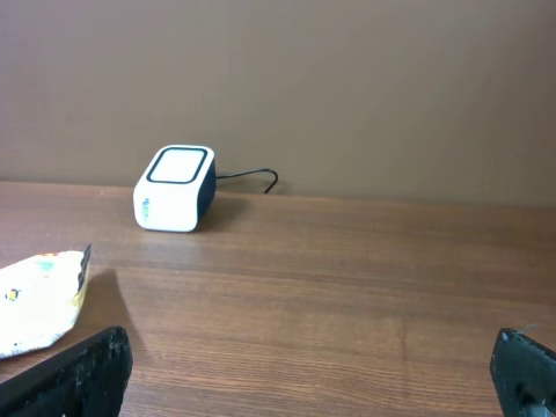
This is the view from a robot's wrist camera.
If you stretched a string from the spot at pixel (x=39, y=127) straight to the spot at pixel (x=517, y=48), how long would it be? Answer: About 76.4 centimeters apart.
the depth at the spot at pixel (x=517, y=48)? Answer: Roughly 49.2 centimeters.
Which has the larger distance to the camera, the spot at pixel (x=39, y=127) or the spot at pixel (x=480, y=137)? Answer: The spot at pixel (x=39, y=127).
Let me know the depth of the spot at pixel (x=46, y=109). Answer: About 65.5 centimeters from the camera.
When you look at this photo, can you tell me which of the two, the spot at pixel (x=280, y=117) or the spot at pixel (x=137, y=349), is positioned farther away from the camera that took it? Answer: The spot at pixel (x=280, y=117) is deeper.
Estimate depth: the spot at pixel (x=360, y=20). Answer: 51.3 centimeters.
Kindly provide the distance between the spot at pixel (x=280, y=117) and the spot at pixel (x=46, y=109). Answer: That's roughly 39.3 centimeters.
